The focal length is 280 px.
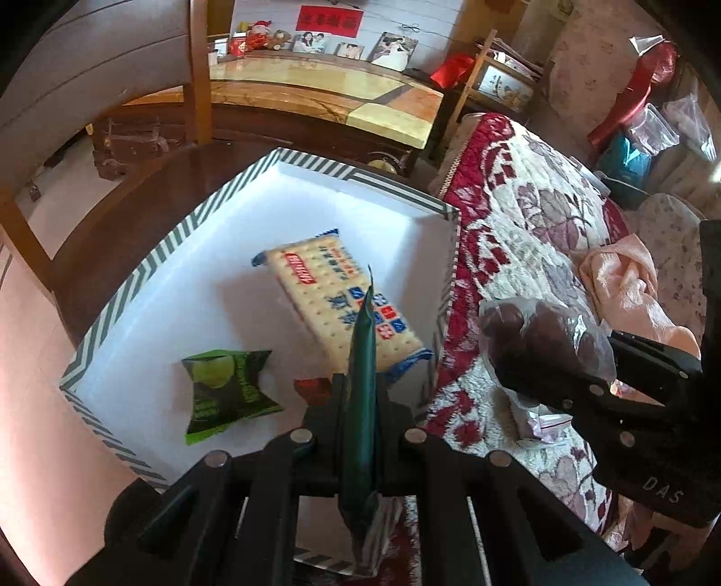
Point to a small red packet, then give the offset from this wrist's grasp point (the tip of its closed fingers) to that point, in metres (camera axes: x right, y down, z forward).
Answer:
(311, 389), offset (-0.026, 0.010, 0.023)

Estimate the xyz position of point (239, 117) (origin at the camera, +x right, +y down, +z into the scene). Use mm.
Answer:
(-285, -471, 508)

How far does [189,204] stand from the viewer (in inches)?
9.94

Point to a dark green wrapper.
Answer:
(362, 382)

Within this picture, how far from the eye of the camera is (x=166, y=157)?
29.6 cm

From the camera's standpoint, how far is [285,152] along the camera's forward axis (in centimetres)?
27.9

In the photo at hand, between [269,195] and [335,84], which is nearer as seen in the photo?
[269,195]

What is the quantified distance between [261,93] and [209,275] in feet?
1.803

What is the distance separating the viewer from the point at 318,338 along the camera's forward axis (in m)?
0.148

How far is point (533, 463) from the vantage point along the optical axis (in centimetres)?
18.6

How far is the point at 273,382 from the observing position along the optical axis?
0.172m

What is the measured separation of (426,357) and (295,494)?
0.121m

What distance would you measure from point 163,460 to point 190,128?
443mm

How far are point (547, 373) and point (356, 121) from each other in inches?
21.46

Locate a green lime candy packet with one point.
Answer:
[228, 390]

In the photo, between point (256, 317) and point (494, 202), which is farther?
point (494, 202)

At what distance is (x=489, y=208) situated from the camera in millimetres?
411

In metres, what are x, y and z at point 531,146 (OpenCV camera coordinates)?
(0.388, -0.366, 0.443)

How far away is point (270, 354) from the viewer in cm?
18.3

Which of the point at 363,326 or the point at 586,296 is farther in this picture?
the point at 586,296

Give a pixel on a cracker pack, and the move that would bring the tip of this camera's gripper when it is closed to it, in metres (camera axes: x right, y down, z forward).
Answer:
(334, 298), offset (-0.013, -0.042, 0.034)
